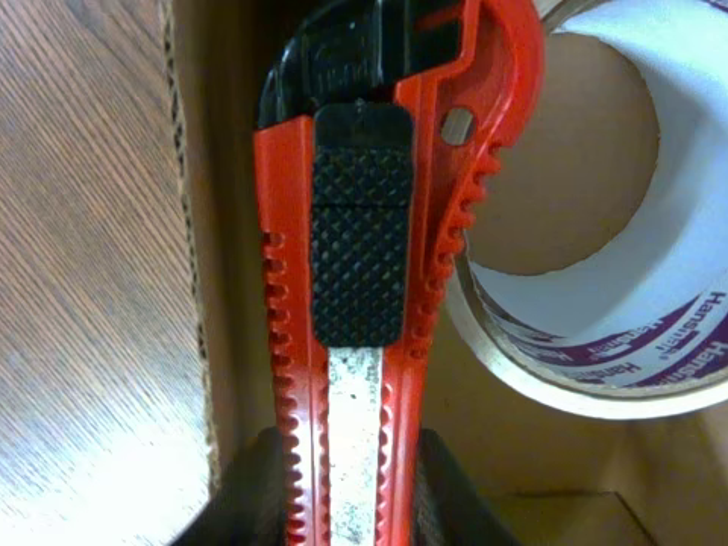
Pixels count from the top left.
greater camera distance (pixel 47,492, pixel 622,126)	pixel 47,492
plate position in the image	Not in this picture
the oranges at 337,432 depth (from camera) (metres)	No oranges in view
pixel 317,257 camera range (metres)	0.070
